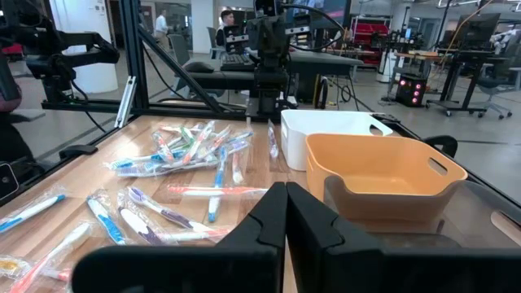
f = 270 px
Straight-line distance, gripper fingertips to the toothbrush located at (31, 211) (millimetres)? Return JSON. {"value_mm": 386}
